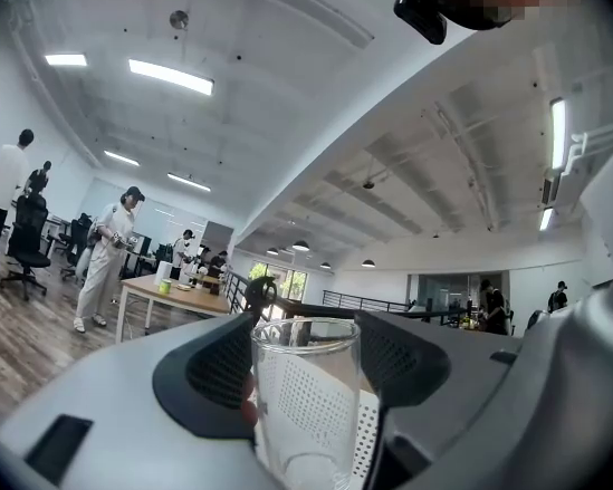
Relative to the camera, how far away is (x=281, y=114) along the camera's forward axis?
243.0 cm

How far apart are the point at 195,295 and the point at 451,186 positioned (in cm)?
529.5

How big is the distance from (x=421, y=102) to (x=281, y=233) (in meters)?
6.84

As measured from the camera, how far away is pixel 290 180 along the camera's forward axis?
1803 mm

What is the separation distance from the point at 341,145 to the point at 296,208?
4.96 m

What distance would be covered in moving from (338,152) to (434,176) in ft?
10.83

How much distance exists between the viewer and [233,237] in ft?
18.23

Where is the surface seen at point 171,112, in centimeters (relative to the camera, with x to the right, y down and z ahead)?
(-289.6, -279.0, 234.0)

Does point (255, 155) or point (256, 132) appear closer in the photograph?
point (256, 132)

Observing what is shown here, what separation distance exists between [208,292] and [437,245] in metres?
7.11

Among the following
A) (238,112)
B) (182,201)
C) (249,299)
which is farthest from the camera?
(182,201)

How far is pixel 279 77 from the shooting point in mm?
1756

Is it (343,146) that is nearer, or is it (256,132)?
(343,146)

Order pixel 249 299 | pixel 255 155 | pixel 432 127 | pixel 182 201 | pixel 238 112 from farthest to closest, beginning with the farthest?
pixel 182 201 > pixel 255 155 > pixel 238 112 > pixel 432 127 > pixel 249 299

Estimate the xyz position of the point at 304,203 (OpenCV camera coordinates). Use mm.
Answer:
(-73, -1379, 5477)

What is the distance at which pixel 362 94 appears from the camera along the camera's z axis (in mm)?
949

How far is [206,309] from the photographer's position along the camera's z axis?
138.4 cm

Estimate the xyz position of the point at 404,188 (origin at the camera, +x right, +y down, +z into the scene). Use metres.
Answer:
(2.537, -1.432, 3.828)

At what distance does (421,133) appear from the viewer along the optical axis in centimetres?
216.2

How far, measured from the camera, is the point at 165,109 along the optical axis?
226.2 centimetres

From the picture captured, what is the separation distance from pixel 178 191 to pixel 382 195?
21.020 feet

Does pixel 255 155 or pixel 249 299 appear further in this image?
pixel 255 155

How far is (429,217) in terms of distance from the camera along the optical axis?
4835 millimetres
